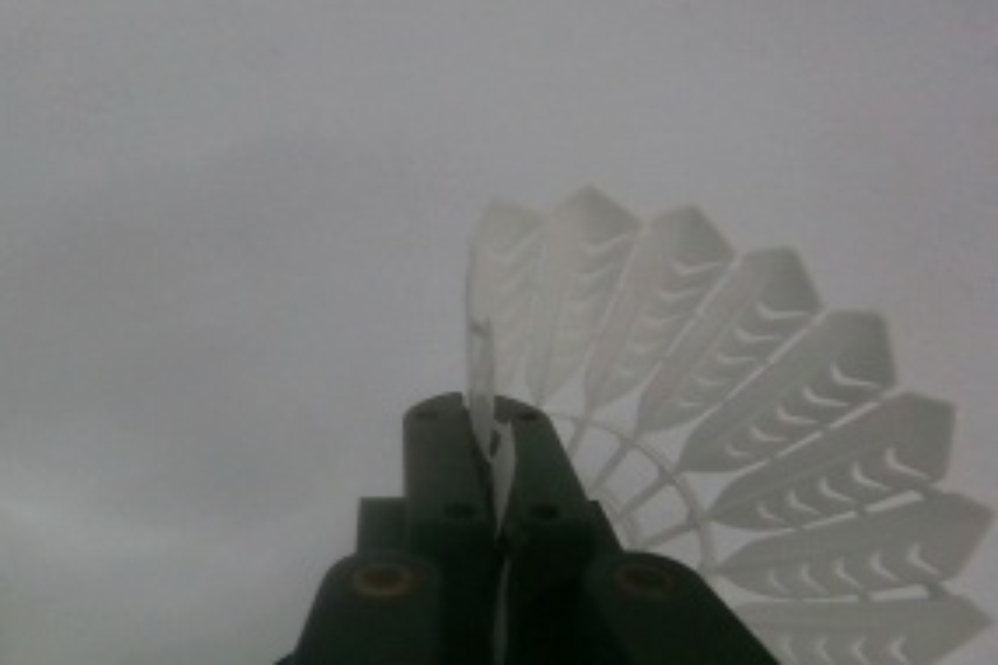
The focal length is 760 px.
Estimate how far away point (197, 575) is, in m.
0.186
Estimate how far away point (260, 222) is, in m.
0.214
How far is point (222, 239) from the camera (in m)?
0.210
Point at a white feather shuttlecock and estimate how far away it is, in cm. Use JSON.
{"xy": [758, 456], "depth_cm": 15.4}
